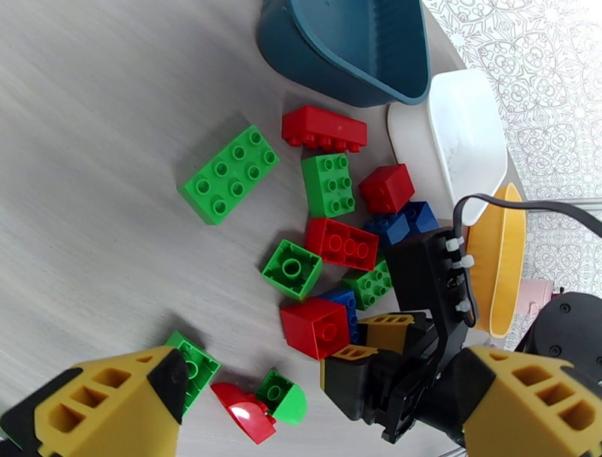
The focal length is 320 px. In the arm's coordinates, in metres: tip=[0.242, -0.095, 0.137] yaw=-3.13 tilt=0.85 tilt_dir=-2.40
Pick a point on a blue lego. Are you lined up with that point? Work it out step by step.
Blue lego: at (342, 295)
Spot straight below the gripper: (182, 303)
Error right in the image ≈ 0.124 m
Error up in the image ≈ -0.004 m
Image right, in the arm's axes = (cos(yaw), sin(yaw)) = (cos(-3.13), sin(-3.13)) = (-1.000, -0.012)
Image up, in the arm's axes = (-sin(yaw), cos(yaw)) = (0.012, -1.000)
Move = error right * image right + error up * image up = 0.124 * (-1.000, -0.012) + (-0.004) * (0.012, -1.000) = (-0.124, 0.003) m
New position = tip + move = (0.242, -0.095) + (-0.124, 0.003) = (0.118, -0.092) m
Distance to move = sqrt((-0.124)^2 + 0.003^2) = 0.124 m
Lined up (within 0.02 m)? 0.124 >= 0.02, so no
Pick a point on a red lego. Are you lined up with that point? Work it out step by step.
Red lego: at (314, 127)
Spot straight below the gripper: (182, 303)
Error right in the image ≈ 0.082 m
Error up in the image ≈ 0.121 m
Image right, in the arm's axes = (cos(yaw), sin(yaw)) = (cos(-3.13), sin(-3.13)) = (-1.000, -0.012)
Image up, in the arm's axes = (-sin(yaw), cos(yaw)) = (0.012, -1.000)
Move = error right * image right + error up * image up = 0.082 * (-1.000, -0.012) + 0.121 * (0.012, -1.000) = (-0.081, -0.122) m
New position = tip + move = (0.242, -0.095) + (-0.081, -0.122) = (0.161, -0.217) m
Distance to move = sqrt((-0.081)^2 + (-0.122)^2) = 0.146 m
Lined up (within 0.02 m)? 0.146 >= 0.02, so no
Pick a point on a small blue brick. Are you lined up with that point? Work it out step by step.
Small blue brick: at (421, 218)
Spot straight below the gripper: (182, 303)
Error right in the image ≈ 0.222 m
Error up in the image ≈ 0.060 m
Image right, in the arm's axes = (cos(yaw), sin(yaw)) = (cos(-3.13), sin(-3.13)) = (-1.000, -0.012)
Image up, in the arm's axes = (-sin(yaw), cos(yaw)) = (0.012, -1.000)
Move = error right * image right + error up * image up = 0.222 * (-1.000, -0.012) + 0.060 * (0.012, -1.000) = (-0.221, -0.063) m
New position = tip + move = (0.242, -0.095) + (-0.221, -0.063) = (0.021, -0.158) m
Distance to move = sqrt((-0.221)^2 + (-0.063)^2) = 0.230 m
Lined up (within 0.02 m)? 0.230 >= 0.02, so no
